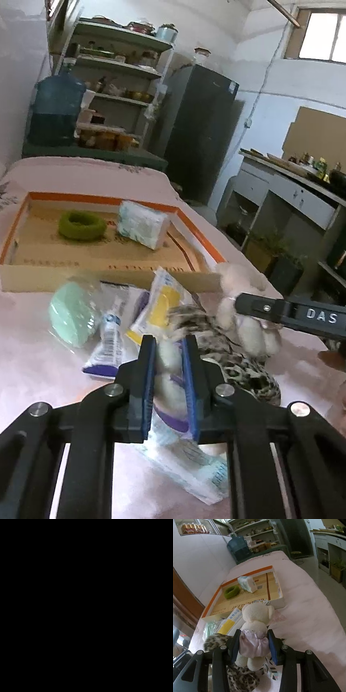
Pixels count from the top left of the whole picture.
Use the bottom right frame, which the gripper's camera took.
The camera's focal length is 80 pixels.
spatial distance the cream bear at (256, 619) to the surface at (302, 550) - 2441mm
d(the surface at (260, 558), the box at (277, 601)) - 619mm
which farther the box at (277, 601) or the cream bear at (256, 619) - the box
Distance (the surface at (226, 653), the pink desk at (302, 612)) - 170mm
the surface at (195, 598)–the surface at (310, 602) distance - 506mm
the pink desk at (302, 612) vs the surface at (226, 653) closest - the surface at (226, 653)
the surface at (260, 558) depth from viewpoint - 646mm
